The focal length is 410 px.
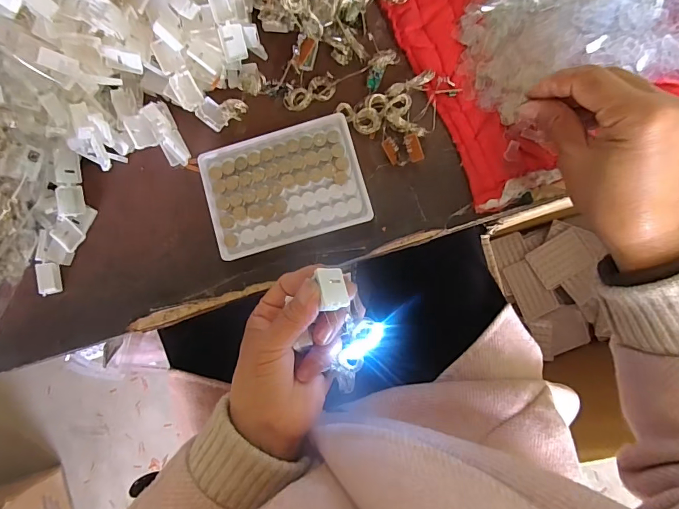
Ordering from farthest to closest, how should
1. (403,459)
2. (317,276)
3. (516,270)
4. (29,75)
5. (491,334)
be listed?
(516,270) → (491,334) → (29,75) → (317,276) → (403,459)

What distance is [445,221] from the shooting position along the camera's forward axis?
340 millimetres

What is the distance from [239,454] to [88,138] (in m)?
0.276

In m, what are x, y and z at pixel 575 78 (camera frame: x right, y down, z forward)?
(0.145, -0.109, 0.253)

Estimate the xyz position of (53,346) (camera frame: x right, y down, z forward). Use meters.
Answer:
(-0.250, 0.080, 0.348)

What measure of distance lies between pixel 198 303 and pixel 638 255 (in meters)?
0.321

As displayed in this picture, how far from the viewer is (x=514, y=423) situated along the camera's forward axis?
40.2 cm

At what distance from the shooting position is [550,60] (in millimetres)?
331

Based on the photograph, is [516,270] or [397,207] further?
[516,270]

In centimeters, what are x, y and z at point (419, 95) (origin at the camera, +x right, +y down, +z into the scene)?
(6.8, -13.7, 34.8)

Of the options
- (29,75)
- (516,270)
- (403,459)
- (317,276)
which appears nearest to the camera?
(403,459)

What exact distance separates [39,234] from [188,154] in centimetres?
14.2

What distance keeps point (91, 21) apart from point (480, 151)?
0.311 meters

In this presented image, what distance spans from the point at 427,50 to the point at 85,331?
380 millimetres

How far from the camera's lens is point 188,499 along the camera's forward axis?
0.277m

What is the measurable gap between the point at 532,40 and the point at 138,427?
3.843 feet

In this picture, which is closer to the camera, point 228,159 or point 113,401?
point 228,159

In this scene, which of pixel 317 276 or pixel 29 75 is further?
pixel 29 75

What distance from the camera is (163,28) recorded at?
299 mm

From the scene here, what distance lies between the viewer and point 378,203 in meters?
0.343

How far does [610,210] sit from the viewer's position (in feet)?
0.847

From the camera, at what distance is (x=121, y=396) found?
106.5cm

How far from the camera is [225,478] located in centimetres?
27.4
